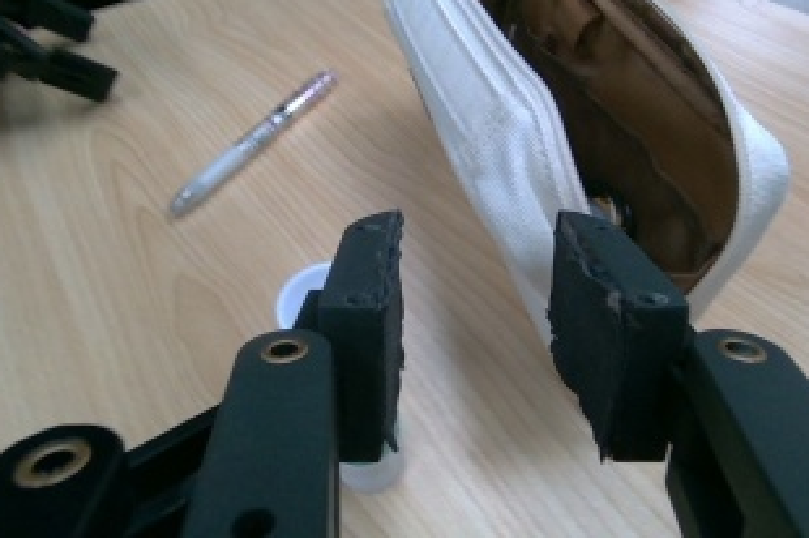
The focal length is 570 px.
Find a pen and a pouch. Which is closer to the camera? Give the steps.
Pen: at (317, 87), depth: about 36.1 cm
Pouch: at (593, 121), depth: about 25.5 cm
Depths: 25.5 < 36.1
Closer to the camera: pouch
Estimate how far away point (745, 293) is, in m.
0.249
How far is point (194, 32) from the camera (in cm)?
43.6
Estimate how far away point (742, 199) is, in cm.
16.2
